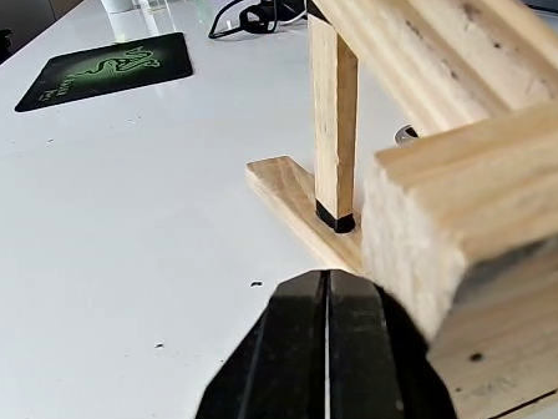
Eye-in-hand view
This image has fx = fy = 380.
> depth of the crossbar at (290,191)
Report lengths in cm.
About 26.2 centimeters from the camera.
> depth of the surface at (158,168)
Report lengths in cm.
About 36.7 centimeters from the camera.
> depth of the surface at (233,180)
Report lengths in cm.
About 33.0 centimeters from the camera.
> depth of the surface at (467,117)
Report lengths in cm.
About 9.1 centimeters from the camera.
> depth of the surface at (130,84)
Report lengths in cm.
About 58.6 centimeters from the camera.
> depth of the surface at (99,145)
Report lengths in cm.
About 43.1 centimeters from the camera.
